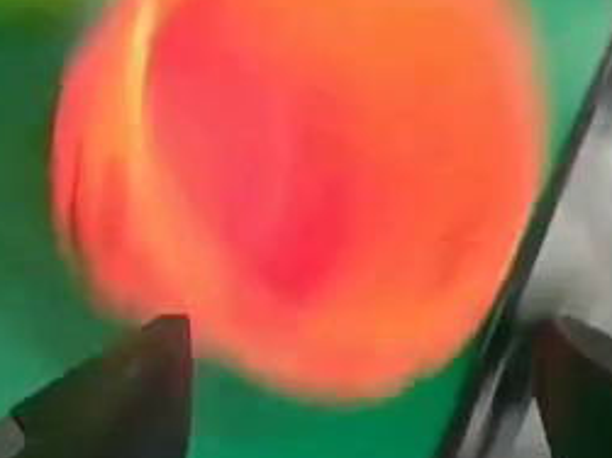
(1) What distance is the spot at pixel column 442, row 140 from the camera at?
Solution: 35.5 centimetres
(2) What distance is the spot at pixel column 605, row 188 from the camera at?
Solution: 60.7 centimetres
(3) What distance is the orange bucket near column 298, row 115 from the camera at?
Solution: 39.8 centimetres
(4) What distance is the spot at pixel column 296, row 237 from the camera at?
Solution: 41.1 centimetres
(5) What distance is the spot at pixel column 503, row 222 from the camera at?
Solution: 32.8 centimetres
(6) What distance is the spot at pixel column 415, row 417 from the camera at?
Solution: 47.1 centimetres
(7) How far is it from the spot at pixel column 32, row 454 over to the orange bucket near column 298, row 115?
Solution: 34.2 centimetres
(8) For this image, determine the depth of the spot at pixel column 471, row 88.
Solution: 33.8 centimetres
